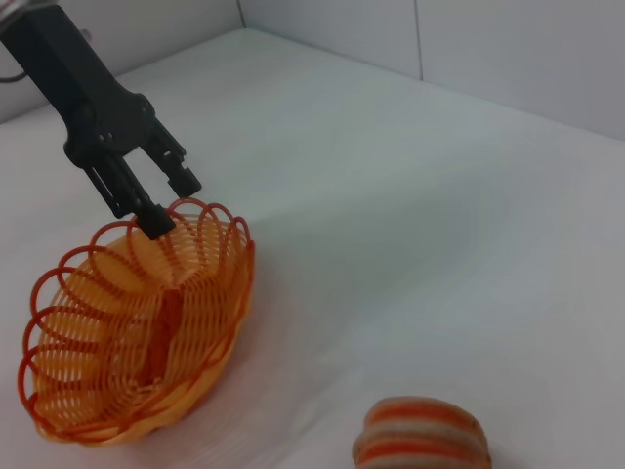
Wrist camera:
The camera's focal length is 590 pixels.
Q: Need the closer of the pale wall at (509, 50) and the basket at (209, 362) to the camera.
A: basket
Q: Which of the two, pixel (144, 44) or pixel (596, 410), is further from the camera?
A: pixel (144, 44)
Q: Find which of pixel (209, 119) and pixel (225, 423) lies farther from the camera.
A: pixel (209, 119)
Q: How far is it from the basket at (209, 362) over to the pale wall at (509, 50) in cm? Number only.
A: 35.5
